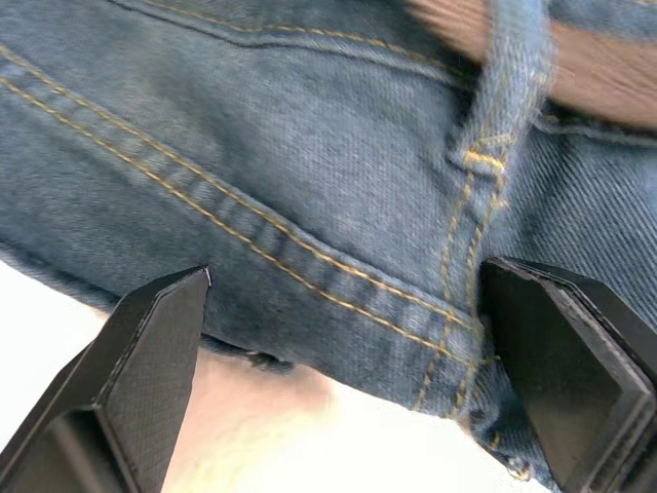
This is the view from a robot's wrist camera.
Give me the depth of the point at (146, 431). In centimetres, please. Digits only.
6.8
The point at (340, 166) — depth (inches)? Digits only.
3.8
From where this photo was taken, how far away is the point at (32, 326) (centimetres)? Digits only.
11.4
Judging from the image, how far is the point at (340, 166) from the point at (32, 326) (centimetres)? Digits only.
9.9
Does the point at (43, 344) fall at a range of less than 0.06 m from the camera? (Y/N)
N
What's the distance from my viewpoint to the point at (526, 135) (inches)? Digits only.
3.8
